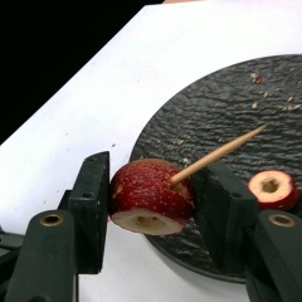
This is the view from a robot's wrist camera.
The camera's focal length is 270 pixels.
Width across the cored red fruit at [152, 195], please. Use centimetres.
roughly 2.7 centimetres
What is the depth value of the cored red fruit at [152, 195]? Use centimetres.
roughly 8.8 centimetres
